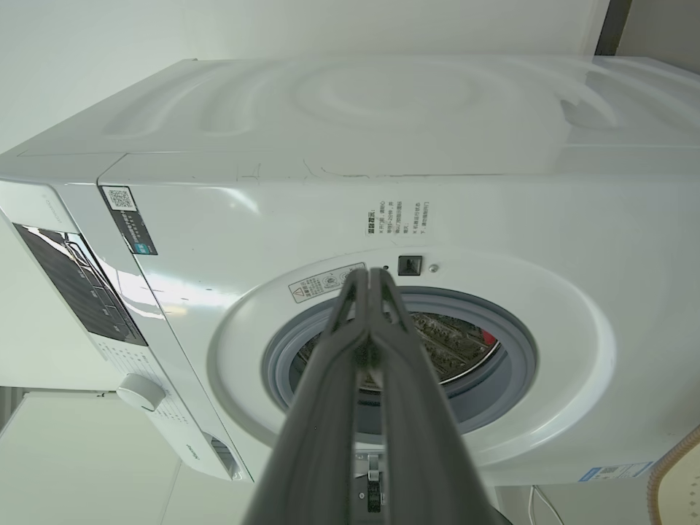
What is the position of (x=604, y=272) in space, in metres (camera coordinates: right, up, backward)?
(0.228, -0.009, -0.308)

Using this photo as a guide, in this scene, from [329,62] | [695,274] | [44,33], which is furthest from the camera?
[44,33]

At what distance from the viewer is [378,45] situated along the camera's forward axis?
0.731 metres

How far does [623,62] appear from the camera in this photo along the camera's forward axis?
2.065ft

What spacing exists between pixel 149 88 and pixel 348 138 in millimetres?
331

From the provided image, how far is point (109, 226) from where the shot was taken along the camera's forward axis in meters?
0.300

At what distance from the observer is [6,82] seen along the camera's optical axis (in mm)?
795

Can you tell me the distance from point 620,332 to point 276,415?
44.7 cm

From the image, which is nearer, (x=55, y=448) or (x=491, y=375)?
(x=491, y=375)

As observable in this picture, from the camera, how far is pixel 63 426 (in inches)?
55.74

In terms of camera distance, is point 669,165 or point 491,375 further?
point 491,375

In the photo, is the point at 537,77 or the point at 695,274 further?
the point at 537,77

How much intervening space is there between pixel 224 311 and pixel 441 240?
8.63 inches

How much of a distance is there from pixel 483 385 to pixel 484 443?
0.106m

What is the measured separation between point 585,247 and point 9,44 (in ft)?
3.686

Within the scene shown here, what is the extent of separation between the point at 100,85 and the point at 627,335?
1.060 m

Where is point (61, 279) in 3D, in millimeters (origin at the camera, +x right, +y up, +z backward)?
(-286, -17, -359)

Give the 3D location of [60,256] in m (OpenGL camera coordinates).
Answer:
(-0.267, 0.006, -0.334)

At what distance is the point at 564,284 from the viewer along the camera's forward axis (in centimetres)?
31.9

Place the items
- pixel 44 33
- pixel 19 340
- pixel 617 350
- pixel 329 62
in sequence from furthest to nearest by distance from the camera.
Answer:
pixel 19 340 → pixel 44 33 → pixel 329 62 → pixel 617 350

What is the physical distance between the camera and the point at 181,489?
121.5cm

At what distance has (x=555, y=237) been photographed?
28.6cm

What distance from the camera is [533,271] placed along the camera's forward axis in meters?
0.331
